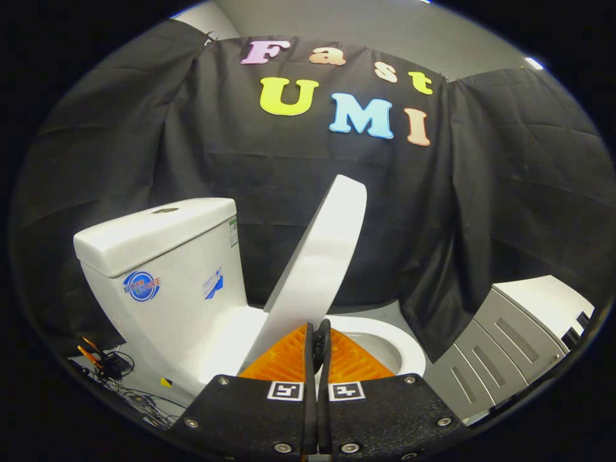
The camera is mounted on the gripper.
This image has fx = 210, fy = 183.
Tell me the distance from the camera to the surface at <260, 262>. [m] 1.055 m.
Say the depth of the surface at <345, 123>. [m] 0.977 m.
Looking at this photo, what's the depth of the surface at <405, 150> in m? 1.020 m.
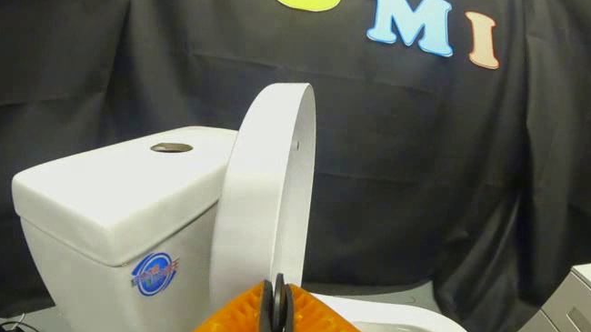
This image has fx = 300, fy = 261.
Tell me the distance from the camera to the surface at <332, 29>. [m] 0.976 m.
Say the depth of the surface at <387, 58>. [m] 0.995 m.
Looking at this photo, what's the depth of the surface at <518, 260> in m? 0.930 m.
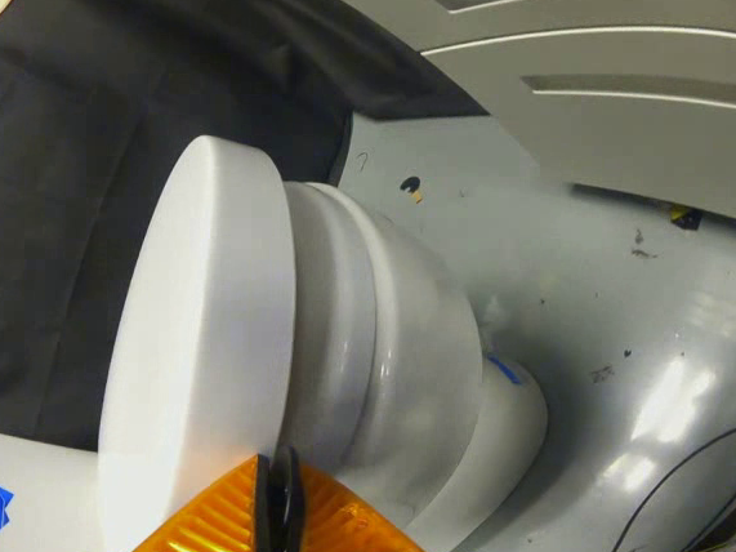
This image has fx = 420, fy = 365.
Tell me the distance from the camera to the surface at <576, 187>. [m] 0.487 m.
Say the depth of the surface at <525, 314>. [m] 0.494 m.
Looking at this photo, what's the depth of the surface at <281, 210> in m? 0.152 m.
